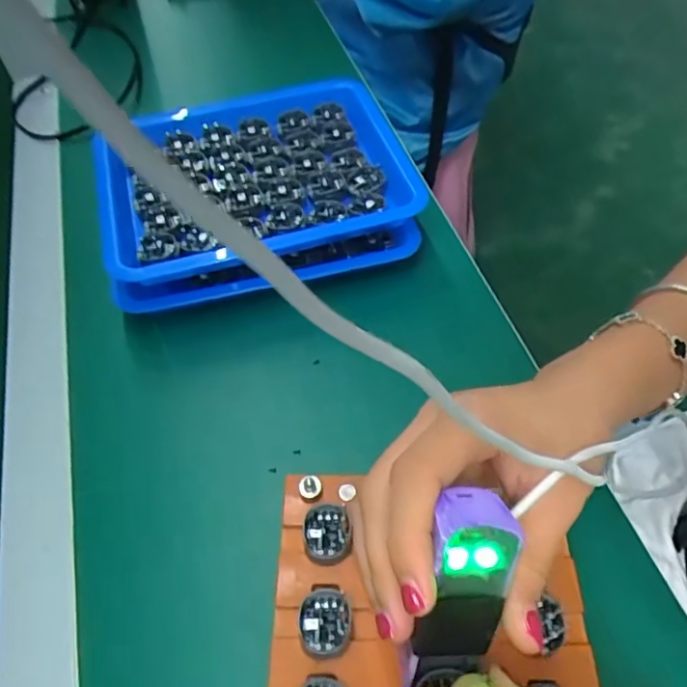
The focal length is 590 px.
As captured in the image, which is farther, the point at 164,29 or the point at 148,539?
the point at 164,29

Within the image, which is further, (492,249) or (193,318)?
(492,249)

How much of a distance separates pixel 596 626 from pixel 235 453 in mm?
213

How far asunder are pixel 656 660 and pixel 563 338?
119.8cm

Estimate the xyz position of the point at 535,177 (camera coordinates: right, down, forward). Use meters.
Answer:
(0.470, -0.407, 1.444)

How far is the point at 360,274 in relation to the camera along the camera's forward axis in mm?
416

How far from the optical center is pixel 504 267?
1.397 metres

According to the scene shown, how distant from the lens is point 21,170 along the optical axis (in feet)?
1.699

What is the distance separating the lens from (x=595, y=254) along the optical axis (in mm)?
1479

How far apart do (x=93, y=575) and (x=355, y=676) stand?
0.148 m

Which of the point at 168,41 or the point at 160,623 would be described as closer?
the point at 160,623

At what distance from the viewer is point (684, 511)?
1.091 feet

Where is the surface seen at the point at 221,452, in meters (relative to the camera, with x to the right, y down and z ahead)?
(-0.074, 0.066, 0.361)

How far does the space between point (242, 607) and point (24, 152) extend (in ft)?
1.471

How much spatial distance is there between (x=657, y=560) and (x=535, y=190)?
125.3cm

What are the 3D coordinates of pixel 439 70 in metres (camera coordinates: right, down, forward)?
(0.130, -0.369, 0.799)

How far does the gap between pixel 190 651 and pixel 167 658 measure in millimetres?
11

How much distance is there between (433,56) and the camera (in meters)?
0.765

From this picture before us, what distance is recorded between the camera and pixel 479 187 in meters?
1.351

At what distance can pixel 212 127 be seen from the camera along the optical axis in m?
0.455

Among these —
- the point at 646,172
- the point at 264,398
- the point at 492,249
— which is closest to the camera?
the point at 264,398

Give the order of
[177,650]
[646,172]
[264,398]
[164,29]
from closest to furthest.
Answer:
1. [177,650]
2. [264,398]
3. [164,29]
4. [646,172]

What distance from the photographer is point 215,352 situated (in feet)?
1.294
